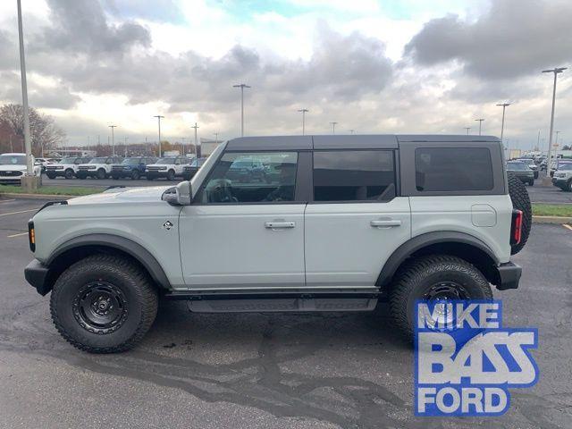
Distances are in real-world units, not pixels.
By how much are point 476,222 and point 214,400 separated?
2542mm

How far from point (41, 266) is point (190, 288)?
4.34 feet

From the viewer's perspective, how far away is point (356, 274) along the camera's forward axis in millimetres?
3887

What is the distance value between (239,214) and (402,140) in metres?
1.58

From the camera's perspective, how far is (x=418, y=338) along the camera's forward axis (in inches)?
155

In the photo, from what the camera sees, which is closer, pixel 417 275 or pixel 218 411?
pixel 218 411

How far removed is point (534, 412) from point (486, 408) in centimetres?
30

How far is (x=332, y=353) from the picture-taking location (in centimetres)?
396

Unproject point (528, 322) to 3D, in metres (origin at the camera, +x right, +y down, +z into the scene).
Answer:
(2.48, 1.10, 4.61)

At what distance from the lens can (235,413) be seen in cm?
302

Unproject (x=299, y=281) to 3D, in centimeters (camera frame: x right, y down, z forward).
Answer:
(12, 58, 390)

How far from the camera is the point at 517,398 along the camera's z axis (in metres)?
3.23

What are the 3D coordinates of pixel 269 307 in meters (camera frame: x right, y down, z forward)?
(-0.14, 0.81, 3.92)

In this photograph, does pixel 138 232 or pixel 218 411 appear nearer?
pixel 218 411

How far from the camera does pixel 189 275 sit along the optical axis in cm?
390

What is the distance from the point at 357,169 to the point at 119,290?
2.31 metres

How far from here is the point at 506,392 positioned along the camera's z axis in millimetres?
3307

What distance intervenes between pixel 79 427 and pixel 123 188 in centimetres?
333

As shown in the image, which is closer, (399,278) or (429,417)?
(429,417)

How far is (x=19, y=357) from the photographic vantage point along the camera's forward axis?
12.6ft

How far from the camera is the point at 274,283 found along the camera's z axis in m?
3.92
